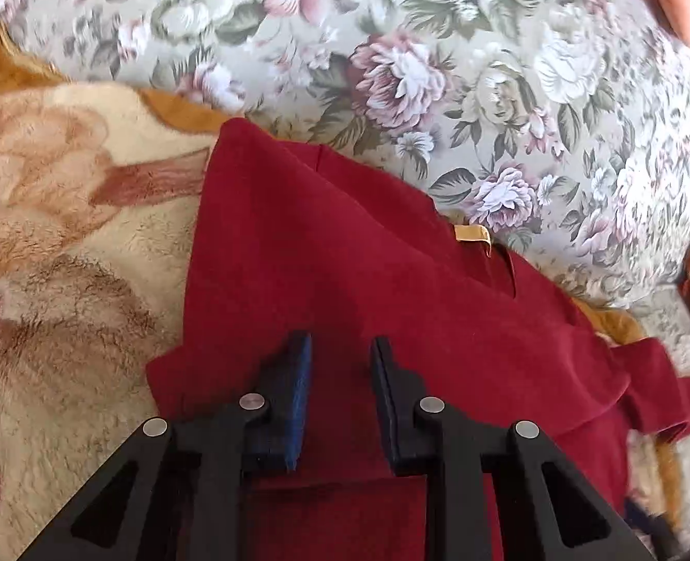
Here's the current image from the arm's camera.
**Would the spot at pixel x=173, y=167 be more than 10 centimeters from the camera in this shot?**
yes

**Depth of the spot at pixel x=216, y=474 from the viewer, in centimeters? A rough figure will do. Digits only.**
5

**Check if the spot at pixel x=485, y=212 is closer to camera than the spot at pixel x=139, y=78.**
no

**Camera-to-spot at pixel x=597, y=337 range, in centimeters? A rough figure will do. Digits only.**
27

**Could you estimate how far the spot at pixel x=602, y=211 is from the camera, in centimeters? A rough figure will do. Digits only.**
30

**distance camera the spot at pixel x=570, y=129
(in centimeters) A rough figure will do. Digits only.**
25

